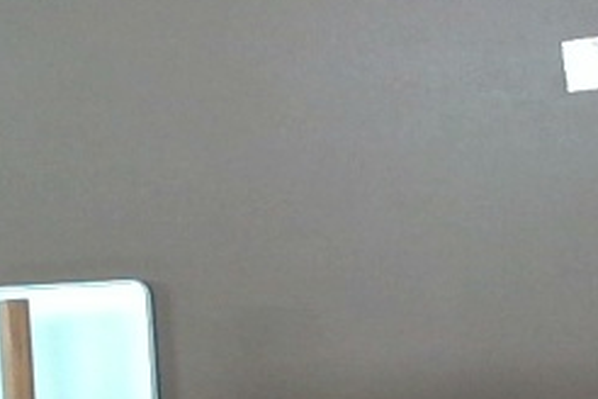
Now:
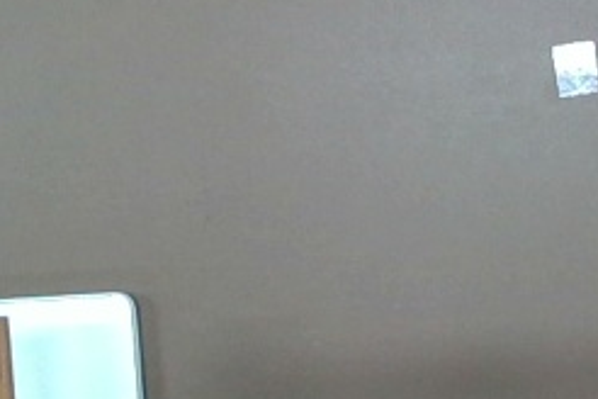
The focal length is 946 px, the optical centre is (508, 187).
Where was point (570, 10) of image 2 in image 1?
[579, 7]
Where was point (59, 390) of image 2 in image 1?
[74, 376]
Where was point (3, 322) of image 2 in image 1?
[23, 304]
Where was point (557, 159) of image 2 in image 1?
[566, 152]
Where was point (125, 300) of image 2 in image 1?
[140, 288]
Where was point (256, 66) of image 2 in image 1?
[271, 60]
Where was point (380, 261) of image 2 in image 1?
[391, 251]
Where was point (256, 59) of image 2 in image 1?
[271, 52]
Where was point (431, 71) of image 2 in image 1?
[443, 66]
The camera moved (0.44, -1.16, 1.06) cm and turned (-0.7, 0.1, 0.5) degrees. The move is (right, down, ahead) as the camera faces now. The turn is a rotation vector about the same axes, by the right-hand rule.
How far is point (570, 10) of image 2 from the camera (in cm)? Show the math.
In image 1: (579, 7)
Lens distortion: small
With the camera's turn undone = (579, 7) rotated by (0.7, -0.1, -0.5) degrees = (576, -6)
Shift in y = -6 - 10 = -16 px
Pixels from centre = -6 - 187 = -193 px
Depth = (focal length × move down - pixels from centre × move ahead) / shift = (946 × (-1.16) - (-193) × 1.06) / (-16) = (-1097.36 - (-204.58)) / (-16) = -892.78 / (-16) = 55.8 cm
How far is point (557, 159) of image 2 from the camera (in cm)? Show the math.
In image 1: (566, 152)
Lens distortion: small
With the camera's turn undone = (566, 152) rotated by (0.7, -0.1, -0.5) degrees = (564, 140)
Shift in y = 140 - 159 = -19 px
Pixels from centre = 140 - 187 = -47 px
Depth = (focal length × move down - pixels from centre × move ahead) / shift = (946 × (-1.16) - (-47) × 1.06) / (-19) = (-1097.36 - (-49.82)) / (-19) = -1047.54 / (-19) = 55.1 cm
